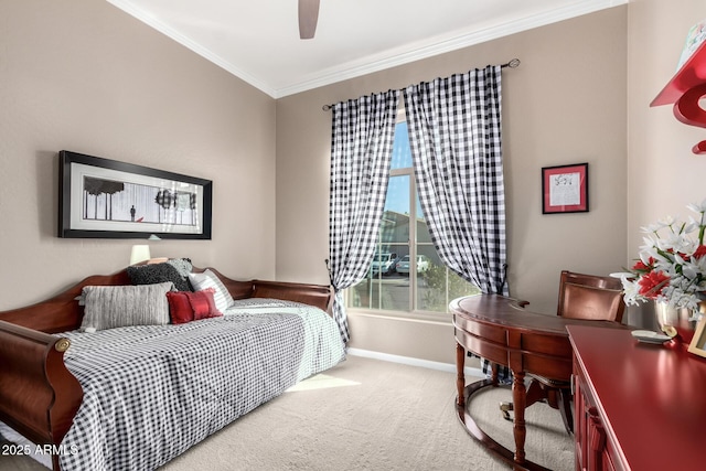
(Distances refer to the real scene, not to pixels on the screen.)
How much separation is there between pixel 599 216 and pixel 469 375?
5.47 ft

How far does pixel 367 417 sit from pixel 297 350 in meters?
0.76

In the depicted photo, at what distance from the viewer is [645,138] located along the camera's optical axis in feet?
6.83

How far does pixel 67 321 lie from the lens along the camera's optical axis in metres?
2.21

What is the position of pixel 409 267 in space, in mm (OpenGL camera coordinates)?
(571, -321, -3348)

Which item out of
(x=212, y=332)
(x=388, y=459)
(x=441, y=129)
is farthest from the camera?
(x=441, y=129)

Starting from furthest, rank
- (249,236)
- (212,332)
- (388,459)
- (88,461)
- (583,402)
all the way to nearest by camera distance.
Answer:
(249,236) → (212,332) → (388,459) → (88,461) → (583,402)

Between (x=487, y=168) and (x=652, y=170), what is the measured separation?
105 cm

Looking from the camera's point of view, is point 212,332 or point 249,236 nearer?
point 212,332

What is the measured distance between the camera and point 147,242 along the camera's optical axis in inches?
108

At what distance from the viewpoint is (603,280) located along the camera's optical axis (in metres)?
2.16

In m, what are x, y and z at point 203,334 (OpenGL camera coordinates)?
(-0.94, -0.63, -2.11)

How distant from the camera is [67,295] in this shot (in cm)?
222

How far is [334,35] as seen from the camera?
2.97 meters

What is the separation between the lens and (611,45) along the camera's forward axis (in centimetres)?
247

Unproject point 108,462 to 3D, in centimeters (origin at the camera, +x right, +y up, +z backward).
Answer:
(-111, -104, -152)

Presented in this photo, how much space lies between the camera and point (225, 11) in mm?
2664

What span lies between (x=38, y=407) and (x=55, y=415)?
0.12 m

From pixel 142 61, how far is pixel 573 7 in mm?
3413

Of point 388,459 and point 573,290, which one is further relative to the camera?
point 573,290

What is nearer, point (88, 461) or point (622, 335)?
point (622, 335)

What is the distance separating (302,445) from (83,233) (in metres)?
2.01

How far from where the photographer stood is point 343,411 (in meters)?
2.31
